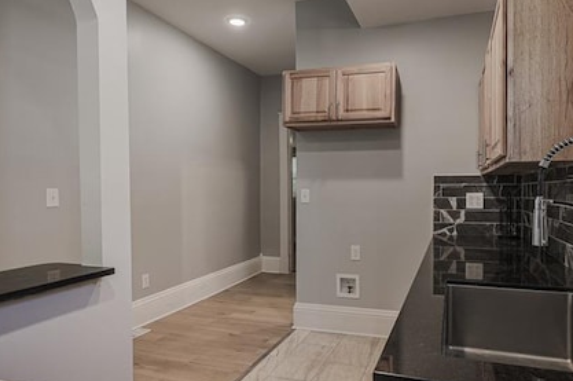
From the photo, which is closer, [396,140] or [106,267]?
[106,267]

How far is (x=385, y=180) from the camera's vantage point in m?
3.09

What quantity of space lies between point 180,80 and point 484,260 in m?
3.30

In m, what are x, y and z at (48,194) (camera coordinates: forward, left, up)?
(2.66, 1.49, -0.03)

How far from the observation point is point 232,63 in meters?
4.96

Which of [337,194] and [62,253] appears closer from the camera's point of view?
[62,253]

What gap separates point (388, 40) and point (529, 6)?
5.82 ft

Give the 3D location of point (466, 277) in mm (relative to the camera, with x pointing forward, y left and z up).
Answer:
(1394, -663, -317)

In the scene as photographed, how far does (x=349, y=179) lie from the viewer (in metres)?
3.20

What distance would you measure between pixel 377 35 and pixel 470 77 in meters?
0.80

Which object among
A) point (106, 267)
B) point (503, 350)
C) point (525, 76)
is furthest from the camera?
point (106, 267)

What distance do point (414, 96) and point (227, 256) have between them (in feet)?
9.49

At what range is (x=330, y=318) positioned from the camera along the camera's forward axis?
3217 millimetres

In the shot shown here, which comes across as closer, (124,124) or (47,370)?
(47,370)

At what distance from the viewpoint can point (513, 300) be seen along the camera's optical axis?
4.06 feet

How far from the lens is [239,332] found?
3.29 metres

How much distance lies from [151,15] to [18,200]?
6.58ft

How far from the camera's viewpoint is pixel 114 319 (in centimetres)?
179

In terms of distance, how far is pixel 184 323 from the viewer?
11.6 ft

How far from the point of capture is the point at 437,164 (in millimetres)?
2953

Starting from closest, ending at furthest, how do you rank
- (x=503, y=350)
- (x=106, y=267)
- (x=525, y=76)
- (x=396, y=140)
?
(x=503, y=350) < (x=525, y=76) < (x=106, y=267) < (x=396, y=140)

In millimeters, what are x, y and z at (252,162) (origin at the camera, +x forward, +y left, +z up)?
(5426, 436, 368)

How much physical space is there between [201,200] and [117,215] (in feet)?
8.35
